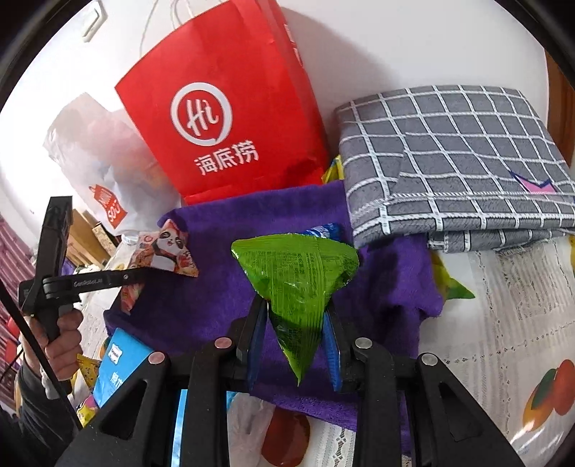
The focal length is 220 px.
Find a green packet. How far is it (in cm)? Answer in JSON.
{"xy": [298, 280], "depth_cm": 9.9}
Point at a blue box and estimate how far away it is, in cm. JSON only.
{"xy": [118, 363], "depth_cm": 12.2}
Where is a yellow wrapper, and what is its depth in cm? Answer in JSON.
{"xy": [332, 169], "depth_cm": 24.8}
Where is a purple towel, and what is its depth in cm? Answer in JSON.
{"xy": [216, 295], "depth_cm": 22.1}
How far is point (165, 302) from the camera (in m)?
0.236
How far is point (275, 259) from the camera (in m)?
0.103
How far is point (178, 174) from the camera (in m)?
0.282
